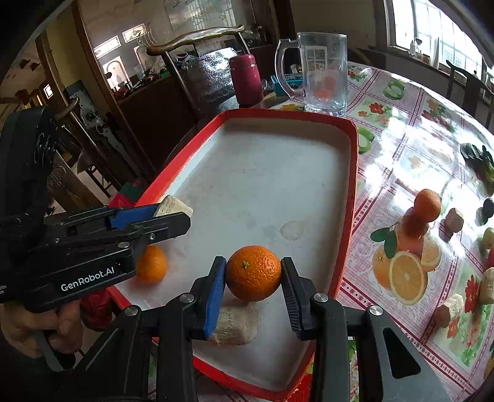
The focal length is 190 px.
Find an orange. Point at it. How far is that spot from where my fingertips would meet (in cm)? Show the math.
Where the fingertips would meet: pixel (253, 265), depth ≈ 12.9 cm
Orange: pixel (253, 275), depth ≈ 10.2 cm
Forward = object depth − fingertip depth = 10.2 − 12.9 = -2.7 cm
Right of the fingertips ≈ 0.0 cm
Down from the fingertips ≈ -0.2 cm
Total distance = √(forward² + right² + down²) = √((-2.7)² + 0.0² + (-0.2)²) = 2.7 cm
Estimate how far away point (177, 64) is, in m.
0.83
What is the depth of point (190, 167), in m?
0.24
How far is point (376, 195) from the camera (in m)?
0.17
